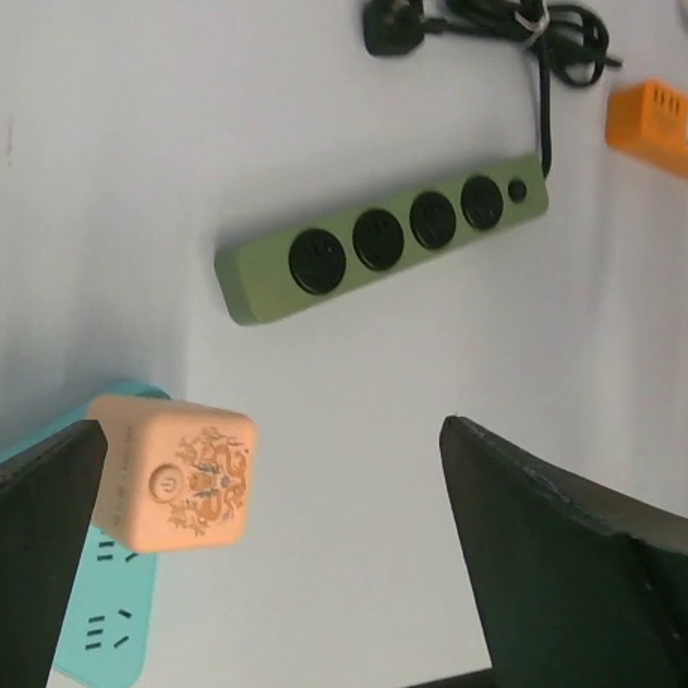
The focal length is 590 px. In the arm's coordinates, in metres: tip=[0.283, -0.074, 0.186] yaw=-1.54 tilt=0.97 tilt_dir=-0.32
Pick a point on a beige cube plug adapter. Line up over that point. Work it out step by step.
Beige cube plug adapter: pixel (176, 478)
Going straight down, the gripper lands at: (163, 401)
Gap right in the image ≈ 0.002 m
Gap up in the image ≈ -0.029 m
Image right, in the arm's axes = (cos(yaw), sin(yaw)) = (cos(-1.54), sin(-1.54)) = (0.031, -1.000)
Image up, in the arm's axes = (-sin(yaw), cos(yaw)) = (1.000, 0.031)
Move = gap right × image right + gap up × image up = 0.002 × (0.031, -1.000) + (-0.029) × (1.000, 0.031) = (-0.029, -0.003) m
New position = tip + move = (0.283, -0.074) + (-0.029, -0.003) = (0.254, -0.077) m
Distance to move = √((-0.029)² + (-0.003)²) = 0.029 m
Lined up to begin with (within 0.02 m)? 0.029 ≥ 0.02, so no
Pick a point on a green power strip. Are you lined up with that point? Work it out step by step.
Green power strip: pixel (276, 276)
Going straight down, the gripper lands at: (163, 401)
Gap right in the image ≈ 0.079 m
Gap up in the image ≈ 0.060 m
Image right, in the arm's axes = (cos(yaw), sin(yaw)) = (cos(-1.54), sin(-1.54)) = (0.031, -1.000)
Image up, in the arm's axes = (-sin(yaw), cos(yaw)) = (1.000, 0.031)
Move = gap right × image right + gap up × image up = 0.079 × (0.031, -1.000) + 0.060 × (1.000, 0.031) = (0.062, -0.077) m
New position = tip + move = (0.283, -0.074) + (0.062, -0.077) = (0.345, -0.151) m
Distance to move = √(0.062² + (-0.077)²) = 0.099 m
Lined up (within 0.02 m)? 0.099 ≥ 0.02, so no
